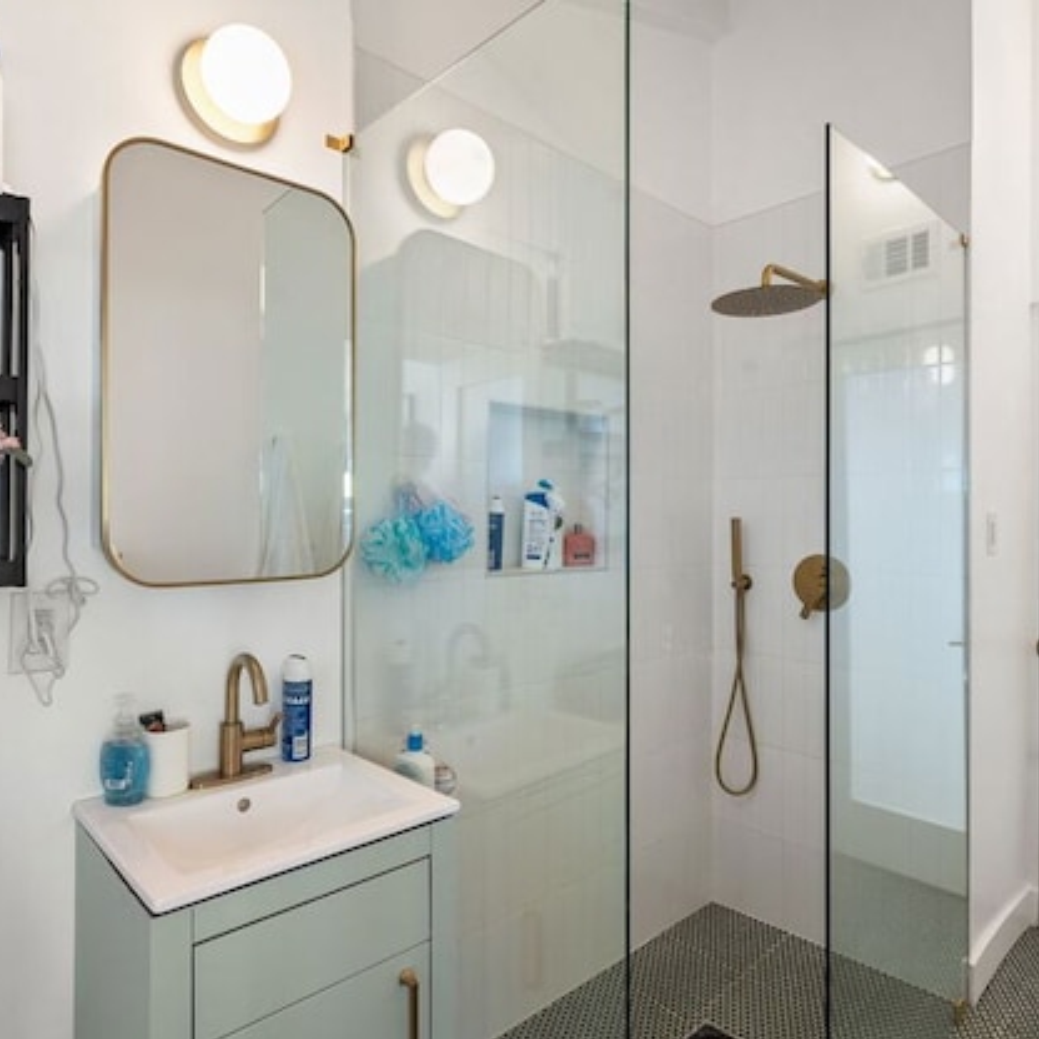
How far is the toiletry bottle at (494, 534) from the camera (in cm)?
156.0
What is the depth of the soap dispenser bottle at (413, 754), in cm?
155.8
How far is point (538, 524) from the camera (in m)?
1.543
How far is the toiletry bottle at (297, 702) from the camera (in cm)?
152.1
